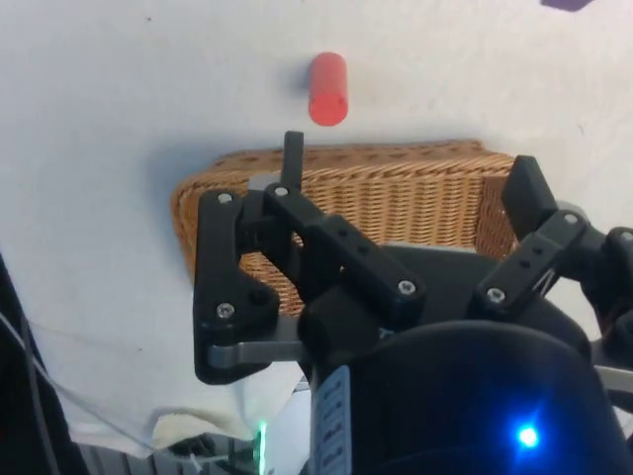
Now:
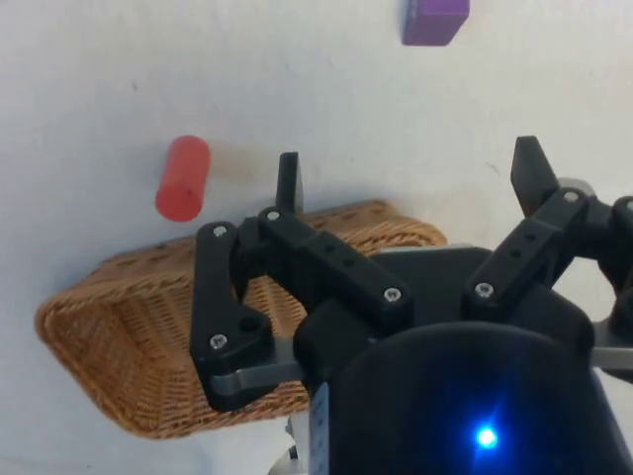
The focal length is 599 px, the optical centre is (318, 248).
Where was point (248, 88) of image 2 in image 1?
[398, 17]
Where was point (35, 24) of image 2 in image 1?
out of view
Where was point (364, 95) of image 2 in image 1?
[494, 41]
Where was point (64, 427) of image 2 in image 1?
[133, 307]
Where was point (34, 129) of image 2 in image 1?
[200, 22]
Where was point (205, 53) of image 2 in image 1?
out of view
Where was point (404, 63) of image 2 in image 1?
[536, 18]
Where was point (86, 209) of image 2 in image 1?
[221, 105]
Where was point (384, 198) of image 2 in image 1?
[480, 138]
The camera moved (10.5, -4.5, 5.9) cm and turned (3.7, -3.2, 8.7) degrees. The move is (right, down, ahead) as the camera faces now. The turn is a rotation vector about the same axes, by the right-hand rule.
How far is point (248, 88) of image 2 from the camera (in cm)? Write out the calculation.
Match in image 1: (398, 17)
Lens distortion: small
Corrected for the turn = (398, 17) rotated by (-3.7, 3.2, -8.7) degrees = (397, 47)
Shift in x = 397 - 248 = 149 px
Pixels from centre = 397 - 318 = 79 px
Depth = (focal length × move right - pixels from centre × move ahead) / shift = (599 × 10.5 - 79 × 5.9) / 149 = (6289.5 - 466.1) / 149 = 5823.4 / 149 = 39.1 cm
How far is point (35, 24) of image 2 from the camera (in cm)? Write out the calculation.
Match in image 1: out of view, so can't triangulate
Estimated depth ≈ 36.0 cm
